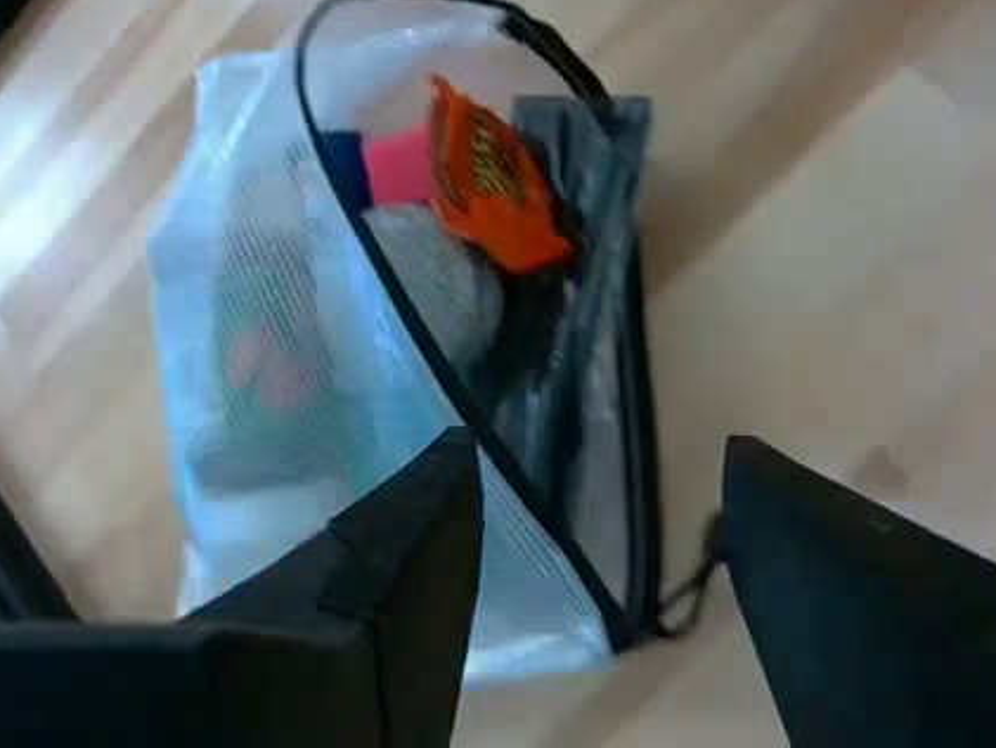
Measure the gap from the fingertips to the orange candy packet.
a: 7 cm
b: 16 cm
Answer:
b
